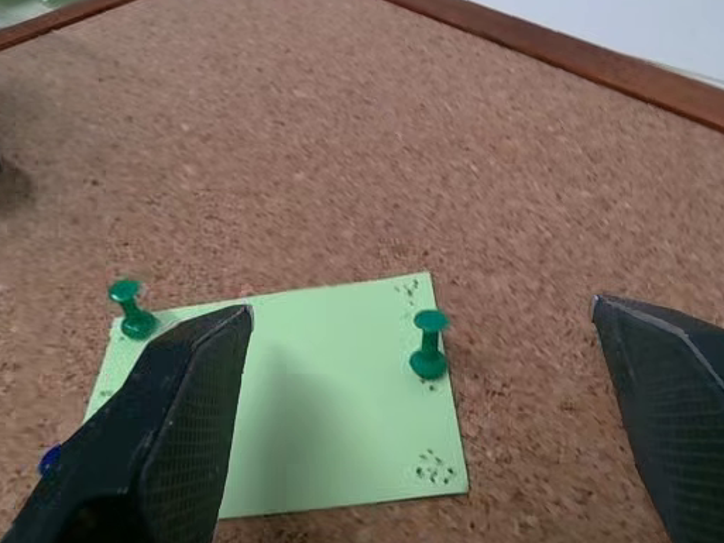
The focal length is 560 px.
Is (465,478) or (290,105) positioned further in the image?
(290,105)

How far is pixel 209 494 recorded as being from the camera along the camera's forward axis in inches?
3.26

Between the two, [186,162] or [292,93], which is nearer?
[186,162]

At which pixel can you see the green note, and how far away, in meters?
(294,389), 0.115 meters

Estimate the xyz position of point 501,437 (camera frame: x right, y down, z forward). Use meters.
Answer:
(0.026, 0.031, 0.103)

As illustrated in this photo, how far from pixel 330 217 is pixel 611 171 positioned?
0.253ft

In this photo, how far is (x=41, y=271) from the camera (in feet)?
0.480

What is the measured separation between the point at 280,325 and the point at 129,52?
0.166 meters

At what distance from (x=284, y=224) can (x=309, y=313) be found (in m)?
0.031

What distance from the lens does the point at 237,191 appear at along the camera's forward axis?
0.524 ft

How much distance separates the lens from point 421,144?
0.165 metres

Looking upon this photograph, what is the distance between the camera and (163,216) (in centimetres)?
15.5

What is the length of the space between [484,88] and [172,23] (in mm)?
149

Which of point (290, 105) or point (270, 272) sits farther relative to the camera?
point (290, 105)

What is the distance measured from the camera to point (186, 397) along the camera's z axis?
0.074 m

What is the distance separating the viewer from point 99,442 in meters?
0.064

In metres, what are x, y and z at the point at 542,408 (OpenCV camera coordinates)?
(0.034, 0.026, 0.106)

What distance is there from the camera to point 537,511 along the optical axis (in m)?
0.094
